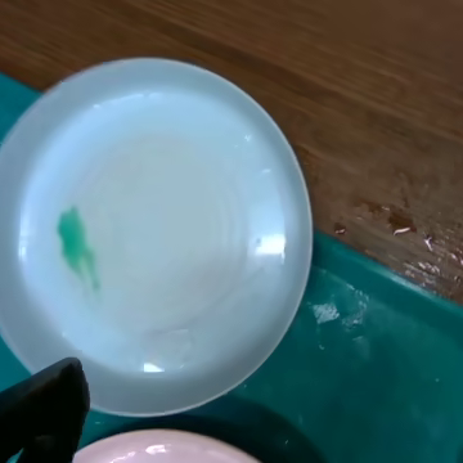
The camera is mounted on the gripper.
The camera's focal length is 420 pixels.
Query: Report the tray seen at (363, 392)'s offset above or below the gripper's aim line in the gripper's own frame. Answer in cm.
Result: 10.7 down
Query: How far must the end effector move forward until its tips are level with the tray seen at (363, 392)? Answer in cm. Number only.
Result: 10.1
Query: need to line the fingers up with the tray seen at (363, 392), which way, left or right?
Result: right
